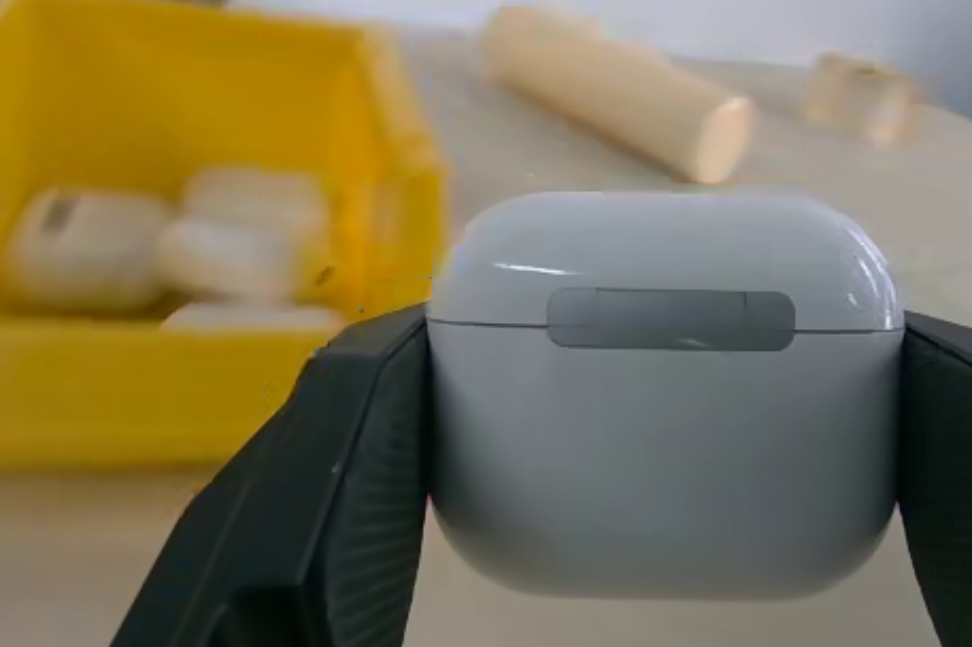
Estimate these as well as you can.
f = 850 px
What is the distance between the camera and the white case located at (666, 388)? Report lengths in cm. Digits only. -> 8.5
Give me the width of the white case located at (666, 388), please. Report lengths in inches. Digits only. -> 1.9
